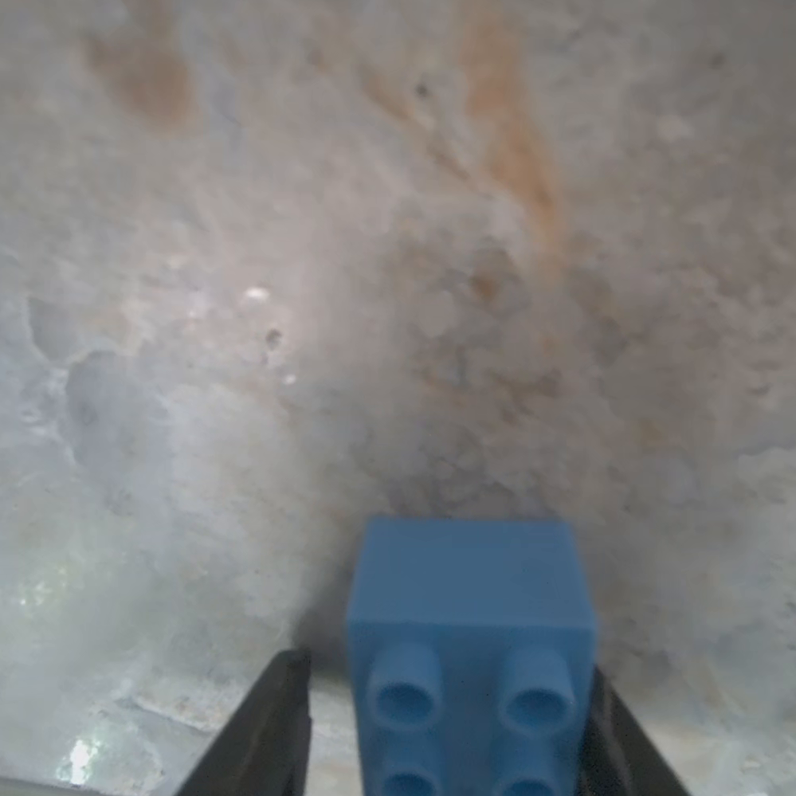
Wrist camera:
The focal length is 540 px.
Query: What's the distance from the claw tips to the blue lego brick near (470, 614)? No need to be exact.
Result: 0.03 metres
